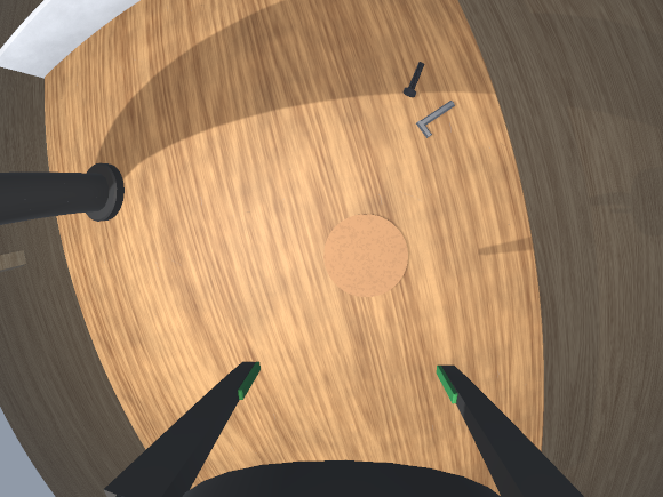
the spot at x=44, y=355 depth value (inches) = 69.5
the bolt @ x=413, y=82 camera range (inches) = 13.5
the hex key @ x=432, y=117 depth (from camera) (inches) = 13.8
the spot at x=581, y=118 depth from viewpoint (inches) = 42.9
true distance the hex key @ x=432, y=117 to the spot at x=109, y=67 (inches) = 20.0
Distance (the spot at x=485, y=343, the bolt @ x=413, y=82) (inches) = 13.2
